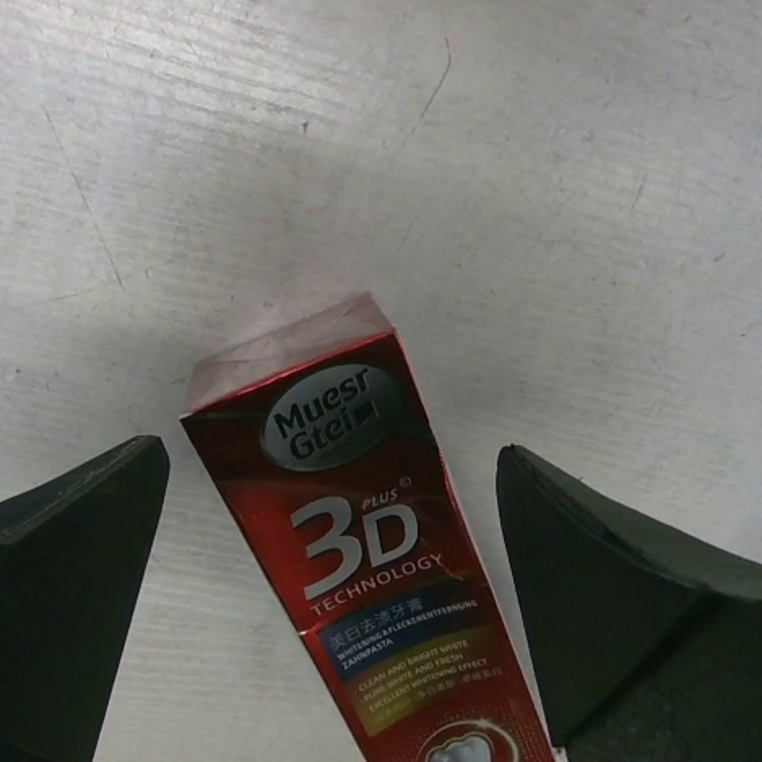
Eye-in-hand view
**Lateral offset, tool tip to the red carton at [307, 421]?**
left by 0.005 metres

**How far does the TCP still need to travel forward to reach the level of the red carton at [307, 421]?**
about 0.009 metres

